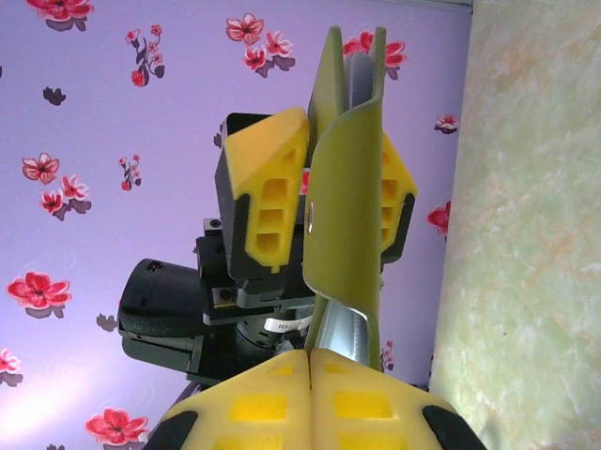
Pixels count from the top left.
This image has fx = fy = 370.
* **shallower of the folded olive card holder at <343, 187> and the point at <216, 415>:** the point at <216, 415>
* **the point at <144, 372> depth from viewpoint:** 68.7cm
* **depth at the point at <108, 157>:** 67.2cm
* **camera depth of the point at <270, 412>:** 7.2cm
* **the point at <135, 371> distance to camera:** 68.7cm
